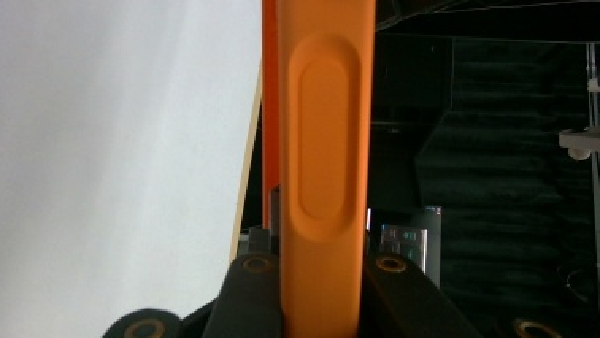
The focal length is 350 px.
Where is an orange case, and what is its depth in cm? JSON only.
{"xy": [326, 27], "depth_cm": 4.8}
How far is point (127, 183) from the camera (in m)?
0.226
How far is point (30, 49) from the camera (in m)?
0.151
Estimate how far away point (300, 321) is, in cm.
6.1
